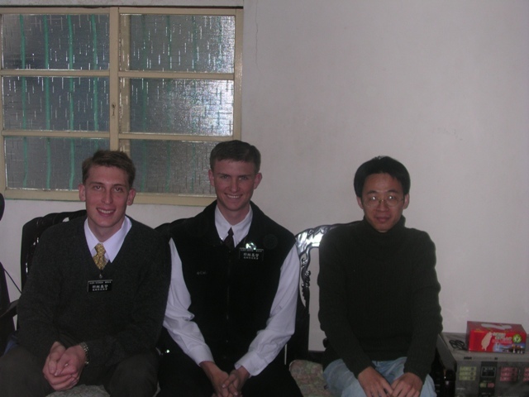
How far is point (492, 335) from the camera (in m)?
2.636
